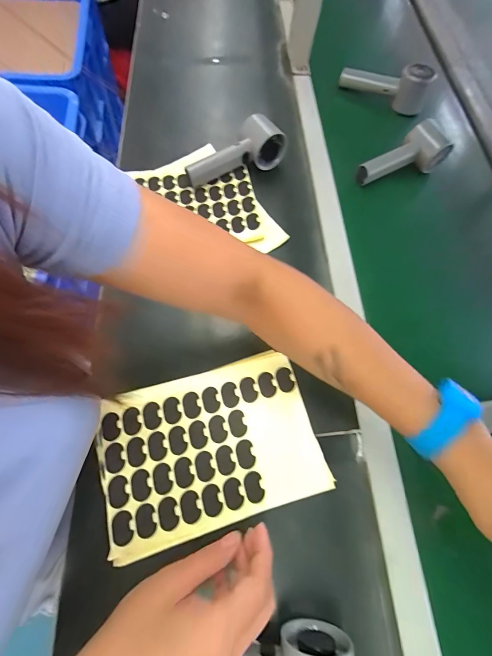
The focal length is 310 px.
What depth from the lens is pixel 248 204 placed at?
45.7 cm

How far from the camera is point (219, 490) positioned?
314 mm

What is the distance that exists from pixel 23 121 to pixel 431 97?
685mm

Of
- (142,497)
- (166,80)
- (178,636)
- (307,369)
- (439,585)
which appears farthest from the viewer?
(166,80)

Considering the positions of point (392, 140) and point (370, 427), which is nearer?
point (370, 427)

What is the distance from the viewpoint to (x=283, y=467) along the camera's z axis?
12.65 inches

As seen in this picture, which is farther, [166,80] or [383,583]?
[166,80]

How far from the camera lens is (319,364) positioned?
0.256 m

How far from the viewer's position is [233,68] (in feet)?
1.966

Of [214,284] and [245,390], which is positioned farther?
[245,390]

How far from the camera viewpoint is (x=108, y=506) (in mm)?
304

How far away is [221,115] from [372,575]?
749 mm

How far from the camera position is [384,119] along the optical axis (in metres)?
0.616

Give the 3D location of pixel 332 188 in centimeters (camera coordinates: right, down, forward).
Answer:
(13.2, -21.3, 46.9)

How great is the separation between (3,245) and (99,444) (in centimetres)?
24.0

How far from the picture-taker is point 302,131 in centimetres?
53.3

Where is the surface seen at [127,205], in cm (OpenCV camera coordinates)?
(-7.1, -7.4, 18.5)

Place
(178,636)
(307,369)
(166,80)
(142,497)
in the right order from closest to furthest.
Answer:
(178,636) < (307,369) < (142,497) < (166,80)

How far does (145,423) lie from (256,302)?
193 mm

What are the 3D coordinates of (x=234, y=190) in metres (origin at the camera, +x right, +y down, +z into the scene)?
(-0.017, -0.207, 0.465)

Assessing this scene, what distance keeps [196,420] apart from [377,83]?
0.666m

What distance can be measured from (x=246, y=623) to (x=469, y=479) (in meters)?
0.177

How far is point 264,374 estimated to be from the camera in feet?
1.183
